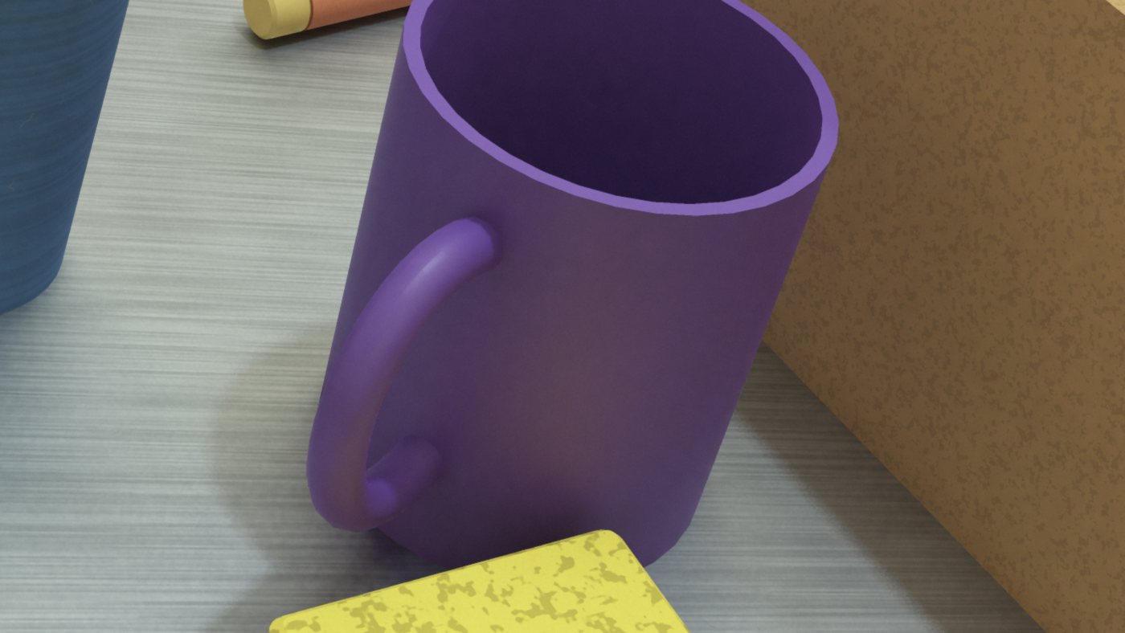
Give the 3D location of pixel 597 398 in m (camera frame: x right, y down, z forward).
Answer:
(0.006, 0.014, 0.399)

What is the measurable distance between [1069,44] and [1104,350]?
58 mm

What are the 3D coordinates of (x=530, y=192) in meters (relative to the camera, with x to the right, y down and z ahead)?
(-0.005, -0.020, 0.374)

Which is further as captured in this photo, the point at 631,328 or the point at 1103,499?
the point at 1103,499

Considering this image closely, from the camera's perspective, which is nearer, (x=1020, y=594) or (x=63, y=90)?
(x=63, y=90)

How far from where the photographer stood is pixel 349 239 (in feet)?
1.630

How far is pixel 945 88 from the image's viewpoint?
441 mm

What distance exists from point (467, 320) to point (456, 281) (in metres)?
0.024

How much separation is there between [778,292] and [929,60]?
0.063 m

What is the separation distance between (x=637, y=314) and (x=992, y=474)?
0.105 meters

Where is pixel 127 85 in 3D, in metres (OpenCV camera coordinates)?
(-0.100, -0.053, 0.520)

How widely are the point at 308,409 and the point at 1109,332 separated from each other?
156 millimetres

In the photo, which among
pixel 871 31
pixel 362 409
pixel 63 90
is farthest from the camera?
pixel 871 31

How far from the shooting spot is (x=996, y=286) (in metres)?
0.443

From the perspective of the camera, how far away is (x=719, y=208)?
378 mm

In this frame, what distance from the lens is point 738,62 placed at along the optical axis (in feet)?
1.418

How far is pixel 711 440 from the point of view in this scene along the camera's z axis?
0.429 meters

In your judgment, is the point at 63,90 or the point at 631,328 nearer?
the point at 631,328

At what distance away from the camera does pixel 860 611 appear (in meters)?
0.447

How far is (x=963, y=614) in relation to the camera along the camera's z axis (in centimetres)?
45.3

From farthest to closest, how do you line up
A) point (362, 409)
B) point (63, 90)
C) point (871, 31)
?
1. point (871, 31)
2. point (63, 90)
3. point (362, 409)

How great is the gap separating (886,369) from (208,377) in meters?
0.140

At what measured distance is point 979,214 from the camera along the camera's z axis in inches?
17.40
